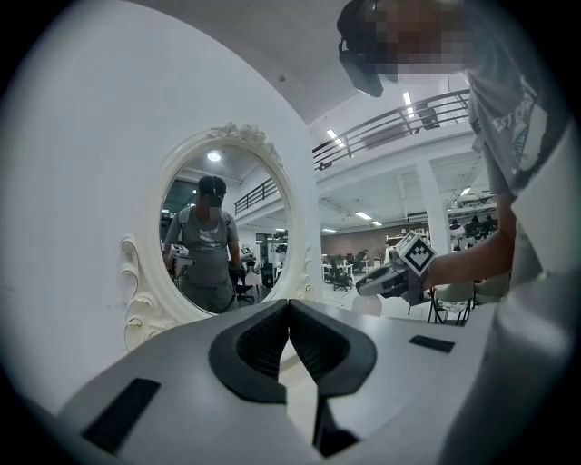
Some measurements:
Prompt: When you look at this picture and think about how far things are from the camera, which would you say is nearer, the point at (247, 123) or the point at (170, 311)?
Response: The point at (170, 311).

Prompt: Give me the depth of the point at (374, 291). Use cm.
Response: 27.8 cm.

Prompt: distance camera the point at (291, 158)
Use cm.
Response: 60.3 cm.

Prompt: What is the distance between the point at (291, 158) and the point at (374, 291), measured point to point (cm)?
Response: 61.6 cm.

